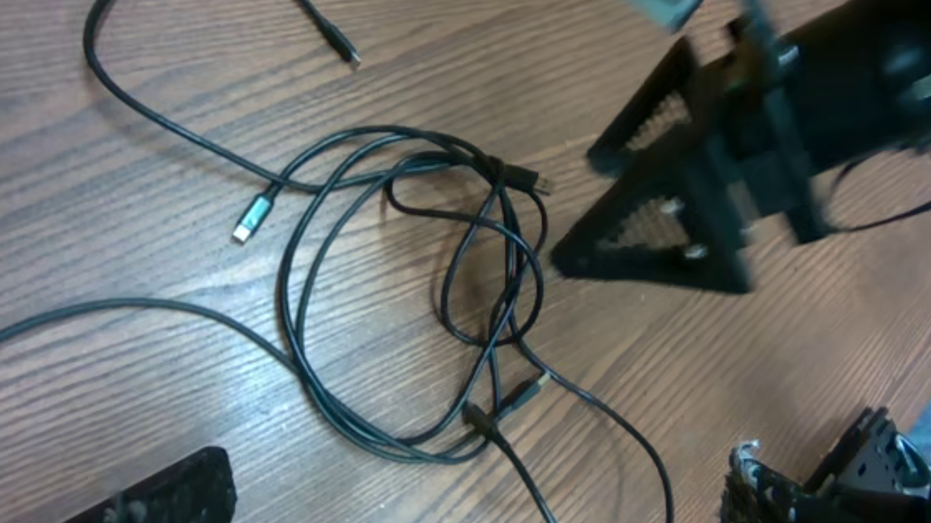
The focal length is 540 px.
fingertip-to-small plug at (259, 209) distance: 264 mm
